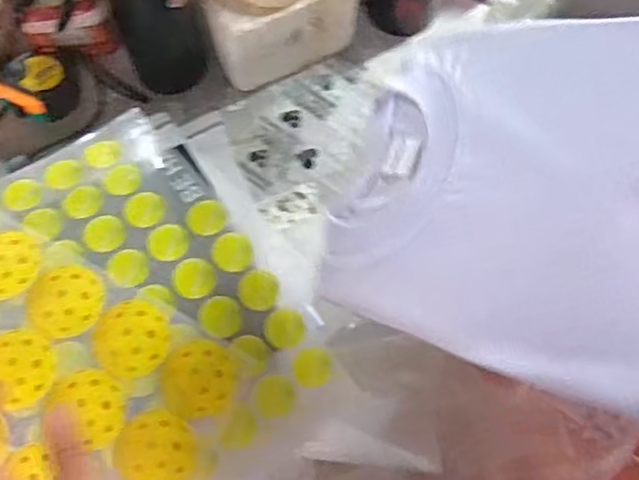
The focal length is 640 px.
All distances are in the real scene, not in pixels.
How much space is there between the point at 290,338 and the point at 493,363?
0.831 ft

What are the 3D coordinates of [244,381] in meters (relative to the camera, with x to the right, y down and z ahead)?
(-0.062, 0.116, 0.534)

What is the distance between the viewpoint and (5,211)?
0.558 meters

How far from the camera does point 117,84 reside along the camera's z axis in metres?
0.673

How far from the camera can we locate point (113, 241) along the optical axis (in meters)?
0.550

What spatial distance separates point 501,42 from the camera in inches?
14.82

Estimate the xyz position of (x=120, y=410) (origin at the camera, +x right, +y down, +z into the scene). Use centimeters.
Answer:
(-15.6, 13.3, 50.9)

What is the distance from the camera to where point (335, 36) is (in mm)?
665

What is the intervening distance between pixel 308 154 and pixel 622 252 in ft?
1.366

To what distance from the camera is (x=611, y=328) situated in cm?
29.8

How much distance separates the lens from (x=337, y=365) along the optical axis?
2.642ft

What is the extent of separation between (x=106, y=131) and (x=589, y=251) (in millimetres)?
470

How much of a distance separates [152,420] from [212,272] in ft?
0.412

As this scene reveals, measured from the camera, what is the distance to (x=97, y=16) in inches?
24.66

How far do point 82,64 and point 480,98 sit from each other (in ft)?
1.569

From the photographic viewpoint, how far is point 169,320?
52.8 centimetres

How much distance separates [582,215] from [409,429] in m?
0.529

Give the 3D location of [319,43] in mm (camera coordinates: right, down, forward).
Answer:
(0, -205, 663)
